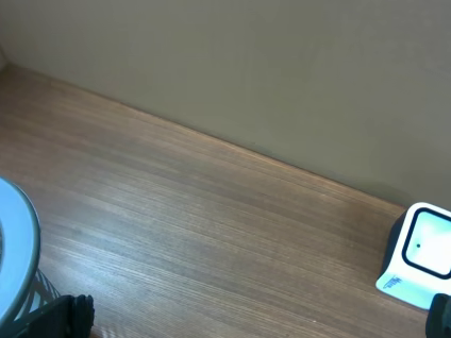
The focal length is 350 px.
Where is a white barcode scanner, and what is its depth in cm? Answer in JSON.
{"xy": [429, 239], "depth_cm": 46.4}
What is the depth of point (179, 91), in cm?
56.8
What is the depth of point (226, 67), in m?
0.494
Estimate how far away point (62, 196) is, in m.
0.528
